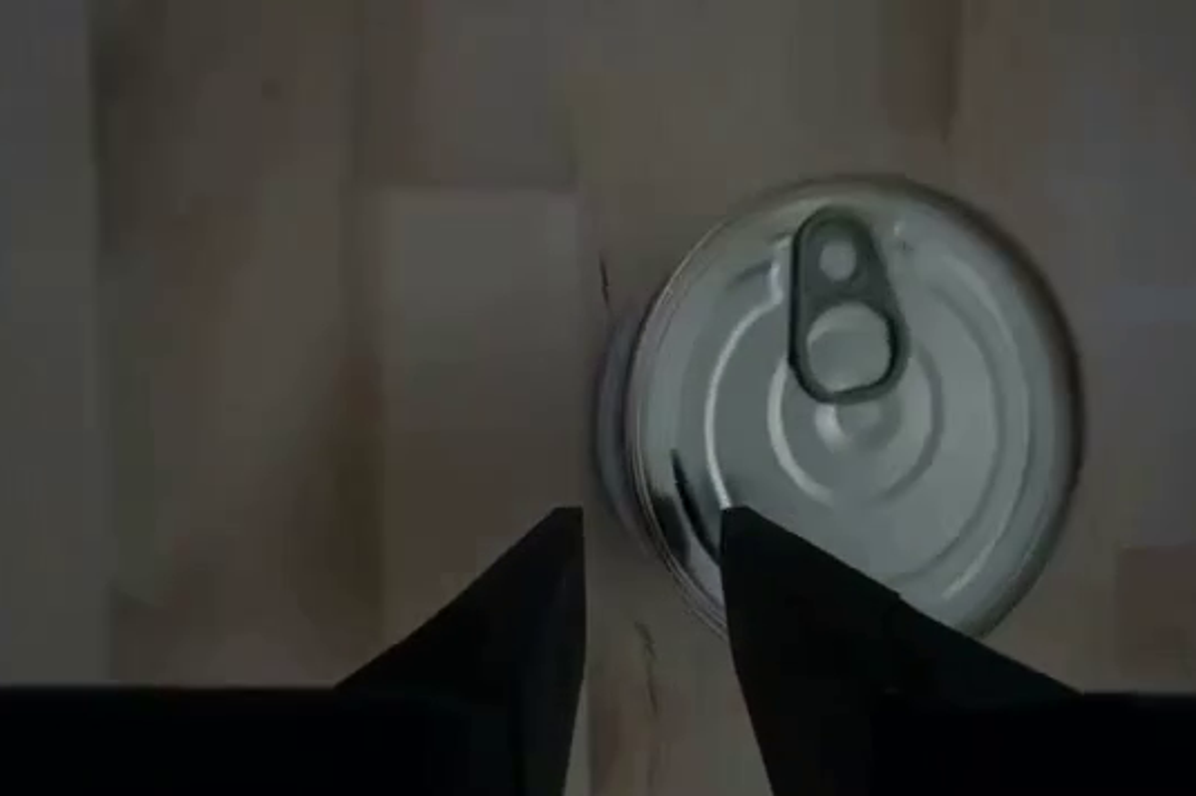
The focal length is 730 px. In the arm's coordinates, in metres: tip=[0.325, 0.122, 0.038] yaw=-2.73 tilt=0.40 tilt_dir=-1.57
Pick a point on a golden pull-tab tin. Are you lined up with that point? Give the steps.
Golden pull-tab tin: at (846, 403)
Going straight down, the gripper lands at: (648, 521)
Error right in the image ≈ 0.034 m
Error up in the image ≈ 0.019 m
Image right, in the arm's axes = (cos(yaw), sin(yaw)) = (cos(-2.73), sin(-2.73)) = (-0.916, -0.400)
Image up, in the arm's axes = (-sin(yaw), cos(yaw)) = (0.400, -0.916)
Move = error right · image right + error up · image up = 0.034 · (-0.916, -0.400) + 0.019 · (0.400, -0.916) = (-0.024, -0.031) m
New position = tip + move = (0.325, 0.122) + (-0.024, -0.031) = (0.301, 0.091) m
Distance to move = √((-0.024)² + (-0.031)²) = 0.039 m
Lined up (within 0.02 m)? 0.039 ≥ 0.02, so no
